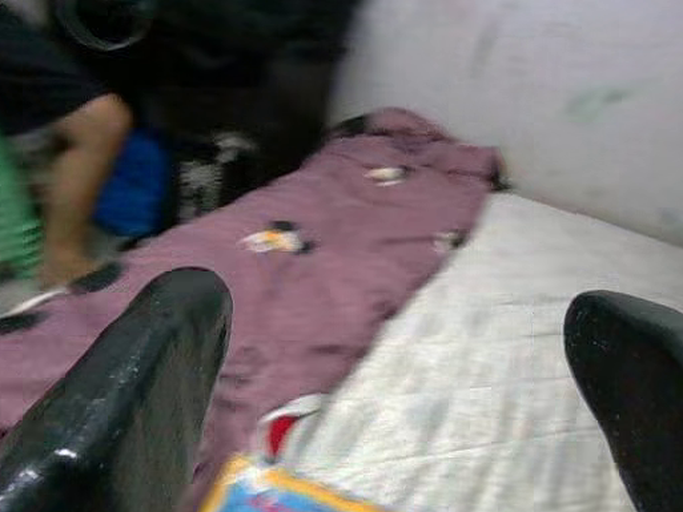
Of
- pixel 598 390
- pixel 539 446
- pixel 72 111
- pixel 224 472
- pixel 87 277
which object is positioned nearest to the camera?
pixel 598 390

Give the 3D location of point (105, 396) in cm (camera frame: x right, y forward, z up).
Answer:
(-2.7, 6.2, -1.6)

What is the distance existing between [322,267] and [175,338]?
777 millimetres

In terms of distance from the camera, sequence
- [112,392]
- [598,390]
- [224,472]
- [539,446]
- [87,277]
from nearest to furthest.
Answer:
[112,392] → [598,390] → [224,472] → [539,446] → [87,277]

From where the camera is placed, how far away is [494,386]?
700 millimetres

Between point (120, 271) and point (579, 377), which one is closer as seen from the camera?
point (579, 377)

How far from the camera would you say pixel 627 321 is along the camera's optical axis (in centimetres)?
8.1

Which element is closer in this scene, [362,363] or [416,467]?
[416,467]

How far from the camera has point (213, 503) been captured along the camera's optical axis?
18.46 inches

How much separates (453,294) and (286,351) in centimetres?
35.7

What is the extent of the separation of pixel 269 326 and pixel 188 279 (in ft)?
2.027

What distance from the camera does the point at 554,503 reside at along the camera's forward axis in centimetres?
54.3

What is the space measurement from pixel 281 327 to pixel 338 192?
504 millimetres

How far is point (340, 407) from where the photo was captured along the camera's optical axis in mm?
622

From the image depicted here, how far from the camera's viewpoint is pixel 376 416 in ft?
2.027

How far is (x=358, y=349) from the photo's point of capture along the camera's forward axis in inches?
27.61

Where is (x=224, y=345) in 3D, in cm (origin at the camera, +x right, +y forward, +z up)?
(-2.2, 10.3, -1.7)

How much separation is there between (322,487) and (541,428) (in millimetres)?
291

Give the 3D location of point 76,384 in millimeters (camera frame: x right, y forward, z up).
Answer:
(-31, 63, -15)

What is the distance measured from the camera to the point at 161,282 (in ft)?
0.297

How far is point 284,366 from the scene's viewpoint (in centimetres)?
62.4

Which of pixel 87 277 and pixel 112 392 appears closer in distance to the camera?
pixel 112 392

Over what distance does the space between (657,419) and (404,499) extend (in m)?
0.501
